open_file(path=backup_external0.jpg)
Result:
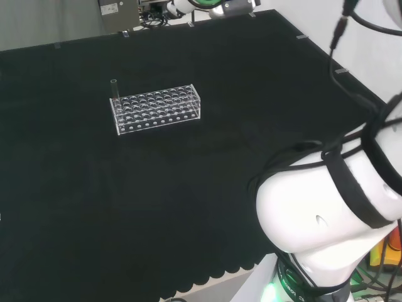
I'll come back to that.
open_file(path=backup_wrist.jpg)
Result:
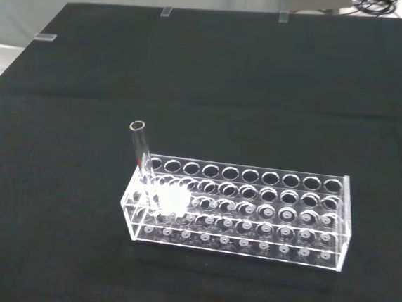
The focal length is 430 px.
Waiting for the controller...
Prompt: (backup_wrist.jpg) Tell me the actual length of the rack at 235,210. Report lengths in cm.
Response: approx. 24.8 cm

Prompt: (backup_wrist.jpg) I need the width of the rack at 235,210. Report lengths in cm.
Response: approx. 10.4 cm

